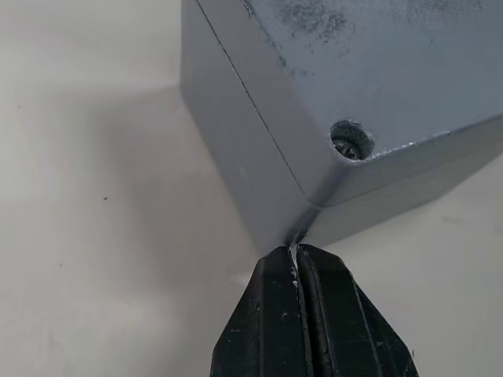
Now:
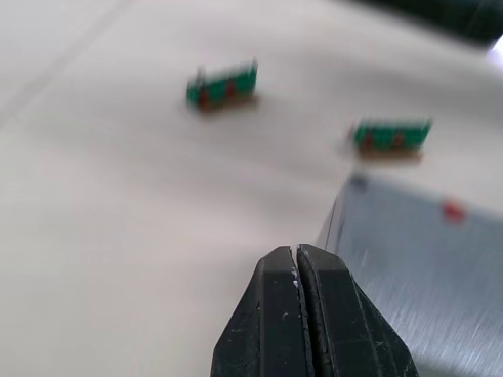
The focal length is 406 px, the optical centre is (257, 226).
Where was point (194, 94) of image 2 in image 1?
out of view
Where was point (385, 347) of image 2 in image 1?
on the gripper
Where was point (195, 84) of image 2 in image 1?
out of view
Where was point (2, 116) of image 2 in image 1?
out of view
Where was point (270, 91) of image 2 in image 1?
out of view
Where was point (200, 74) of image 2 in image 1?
out of view
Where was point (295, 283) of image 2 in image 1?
on the gripper
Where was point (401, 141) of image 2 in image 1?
out of view
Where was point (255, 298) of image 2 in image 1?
on the gripper
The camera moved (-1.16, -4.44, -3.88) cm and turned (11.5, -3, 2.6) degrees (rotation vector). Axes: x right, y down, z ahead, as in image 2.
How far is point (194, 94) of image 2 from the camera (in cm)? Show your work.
Same point in image 1: out of view, so can't triangulate
Depth by eye ~ 24.9 cm
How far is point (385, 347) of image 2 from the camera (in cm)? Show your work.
Same point in image 1: it moves with the camera, so can't triangulate
Depth by eye ~ 6.3 cm
